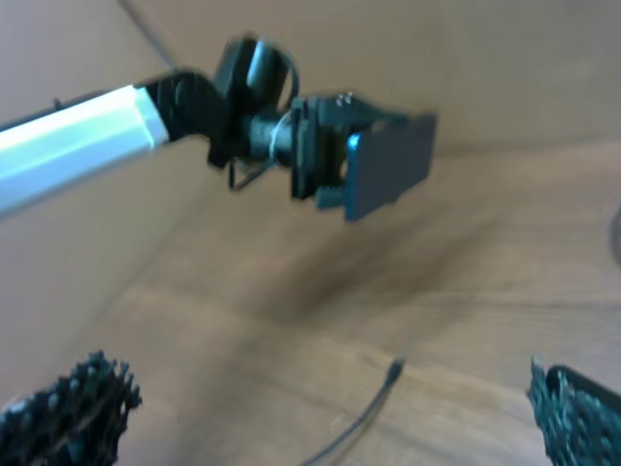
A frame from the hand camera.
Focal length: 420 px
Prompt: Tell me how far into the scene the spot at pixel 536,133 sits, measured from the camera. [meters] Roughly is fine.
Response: 0.58 meters.

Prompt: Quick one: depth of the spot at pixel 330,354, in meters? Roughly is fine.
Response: 0.52 meters.

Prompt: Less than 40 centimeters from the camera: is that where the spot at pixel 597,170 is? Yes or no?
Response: No.

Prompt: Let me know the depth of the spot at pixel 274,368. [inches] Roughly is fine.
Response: 22 inches.

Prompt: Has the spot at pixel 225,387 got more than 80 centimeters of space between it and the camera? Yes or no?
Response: No.

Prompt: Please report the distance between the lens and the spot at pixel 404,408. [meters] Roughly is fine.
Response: 0.42 meters.

